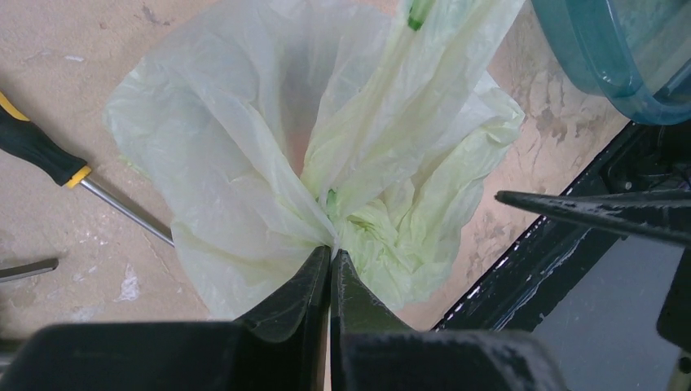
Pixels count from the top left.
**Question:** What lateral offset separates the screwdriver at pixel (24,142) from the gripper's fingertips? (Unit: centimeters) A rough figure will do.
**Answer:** About 18 cm to the left, I think.

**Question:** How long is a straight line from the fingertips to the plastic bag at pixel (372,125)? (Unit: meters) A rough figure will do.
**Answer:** About 0.06 m from the plastic bag at pixel (372,125).

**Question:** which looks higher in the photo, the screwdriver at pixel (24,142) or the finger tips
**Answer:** The screwdriver at pixel (24,142) is higher in the photo.

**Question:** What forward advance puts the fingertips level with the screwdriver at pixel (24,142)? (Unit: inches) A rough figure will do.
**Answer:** Estimated 3 in.

